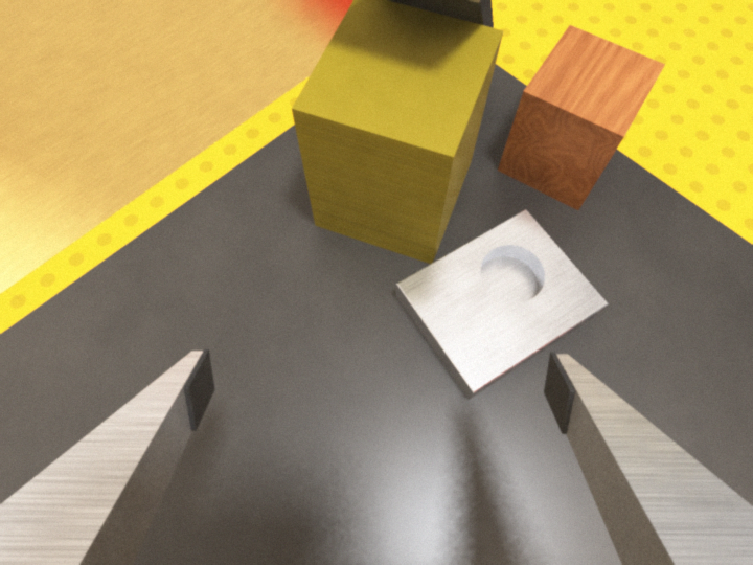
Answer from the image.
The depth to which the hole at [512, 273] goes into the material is 1.2 cm.
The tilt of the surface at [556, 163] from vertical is 0°.
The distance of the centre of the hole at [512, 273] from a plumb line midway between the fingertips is 9.4 cm.
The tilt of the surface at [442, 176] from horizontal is 90°.
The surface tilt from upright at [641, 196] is 90°.
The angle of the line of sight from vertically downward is 25°.
